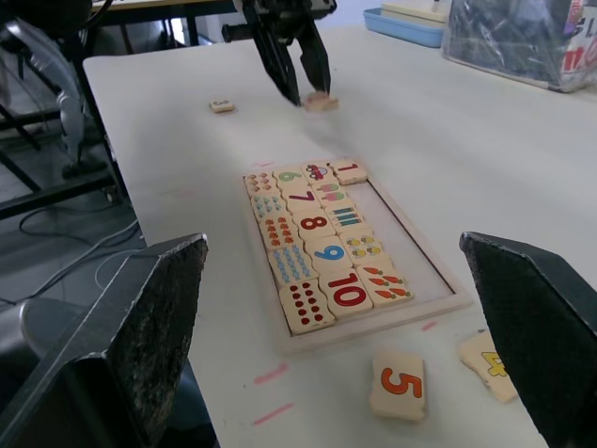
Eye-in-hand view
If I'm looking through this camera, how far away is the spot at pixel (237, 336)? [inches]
Around 9 inches.
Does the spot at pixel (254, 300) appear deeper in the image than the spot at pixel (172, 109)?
No
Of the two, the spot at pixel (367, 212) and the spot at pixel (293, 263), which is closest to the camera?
The spot at pixel (293, 263) is nearer.
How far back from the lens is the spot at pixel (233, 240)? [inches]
The camera is 11 inches from the spot at pixel (233, 240).
